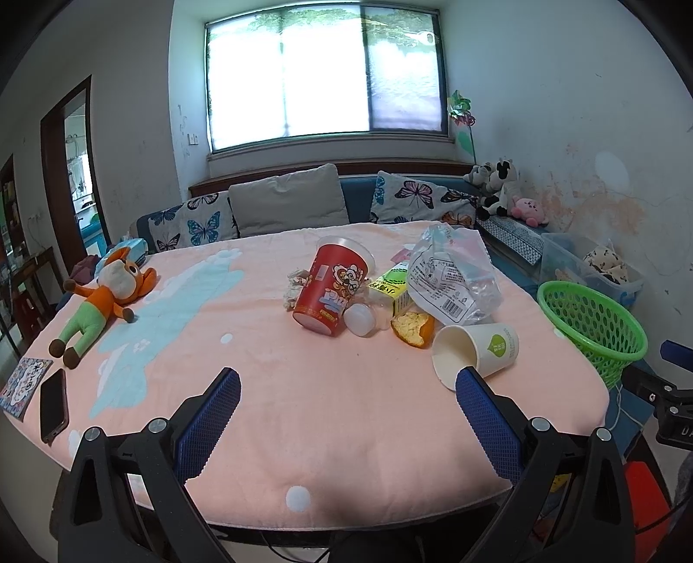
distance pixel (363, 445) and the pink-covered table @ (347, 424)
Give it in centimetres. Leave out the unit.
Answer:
2.8
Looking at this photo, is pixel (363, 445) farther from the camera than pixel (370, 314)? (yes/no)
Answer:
No
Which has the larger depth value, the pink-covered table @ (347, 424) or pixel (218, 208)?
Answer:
pixel (218, 208)
